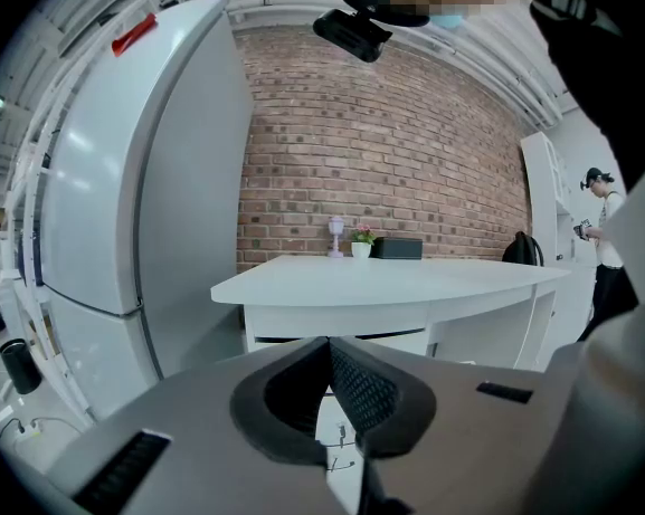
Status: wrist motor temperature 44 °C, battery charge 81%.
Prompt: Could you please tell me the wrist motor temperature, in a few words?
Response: It is 44 °C.

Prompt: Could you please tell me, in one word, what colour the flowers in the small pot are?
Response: Pink

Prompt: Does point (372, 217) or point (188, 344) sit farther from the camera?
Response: point (372, 217)

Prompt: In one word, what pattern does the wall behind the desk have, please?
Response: Brick

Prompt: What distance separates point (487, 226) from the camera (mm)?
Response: 988

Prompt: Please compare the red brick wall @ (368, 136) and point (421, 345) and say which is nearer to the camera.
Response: point (421, 345)

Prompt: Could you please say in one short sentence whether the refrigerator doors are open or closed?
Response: The refrigerator doors are closed.

